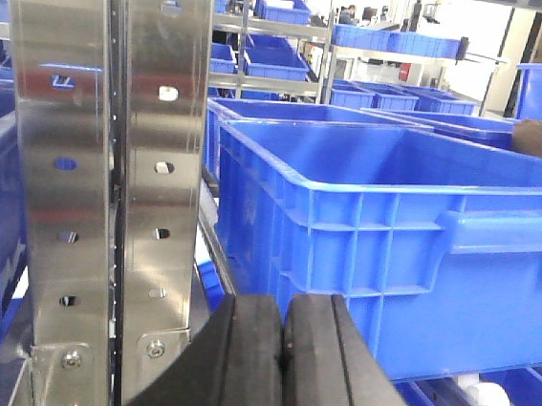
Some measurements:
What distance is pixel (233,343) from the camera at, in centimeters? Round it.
Roughly 9 centimeters
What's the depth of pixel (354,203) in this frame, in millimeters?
Roughly 315 millimeters
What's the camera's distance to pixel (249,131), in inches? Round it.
Roughly 27 inches
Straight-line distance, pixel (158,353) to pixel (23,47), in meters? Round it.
Roughly 0.23 meters
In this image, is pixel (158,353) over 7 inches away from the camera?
Yes
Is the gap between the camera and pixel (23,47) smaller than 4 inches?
No
